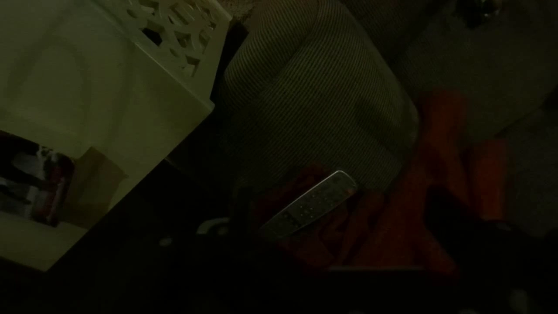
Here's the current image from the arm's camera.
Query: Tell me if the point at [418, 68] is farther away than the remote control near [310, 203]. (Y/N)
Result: Y
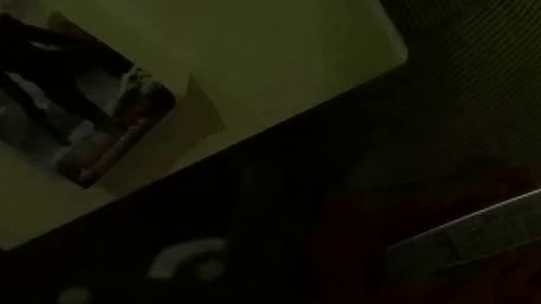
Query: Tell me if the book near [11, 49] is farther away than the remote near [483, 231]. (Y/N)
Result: N
